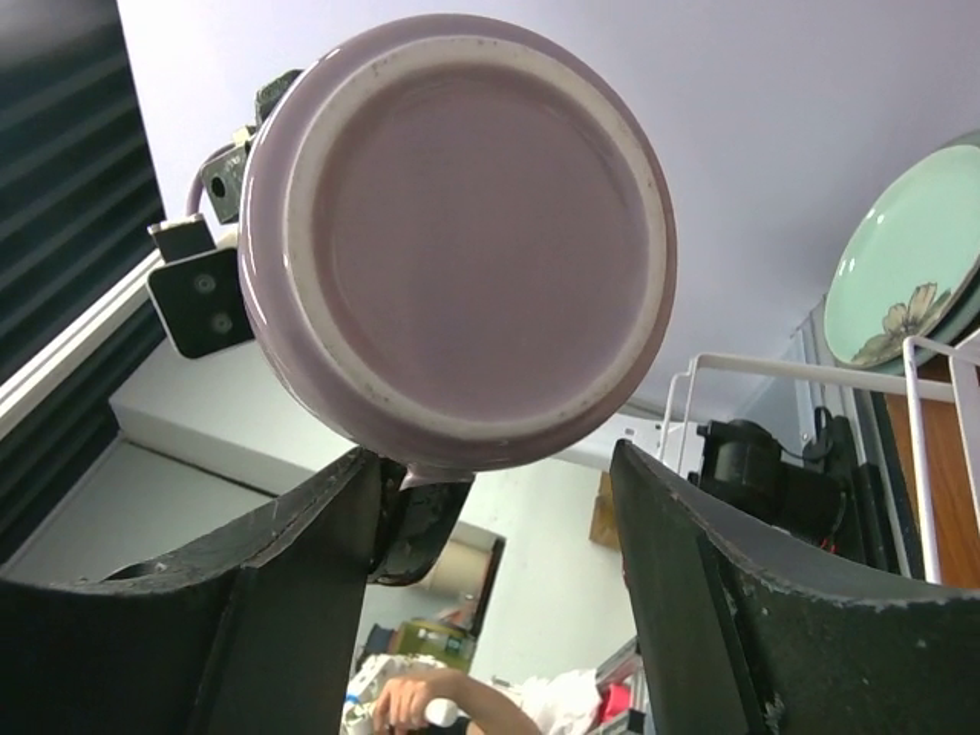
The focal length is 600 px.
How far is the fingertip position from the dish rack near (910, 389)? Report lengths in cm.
27.1 cm
